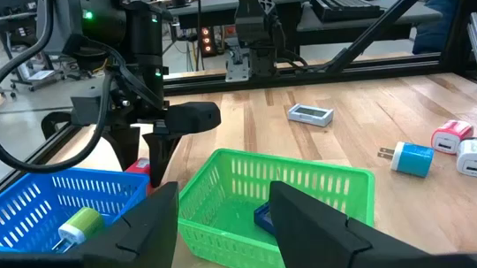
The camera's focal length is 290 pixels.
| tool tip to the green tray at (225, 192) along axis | 18.2 cm. |
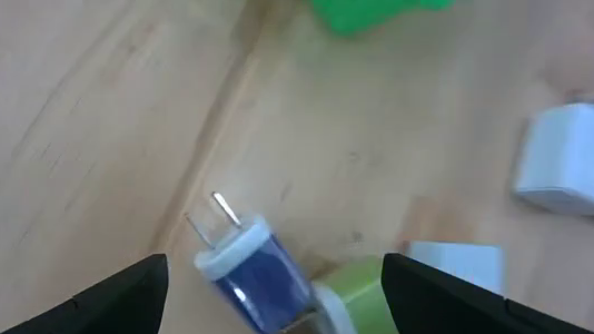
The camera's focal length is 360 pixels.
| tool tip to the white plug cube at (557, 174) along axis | 6.4 cm. |
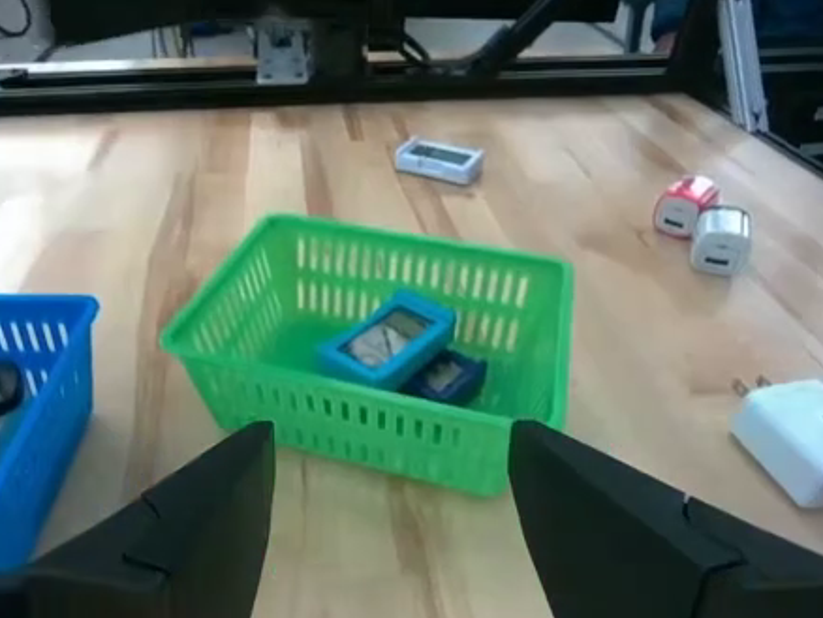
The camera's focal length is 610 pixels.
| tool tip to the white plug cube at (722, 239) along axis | 25.8 cm. |
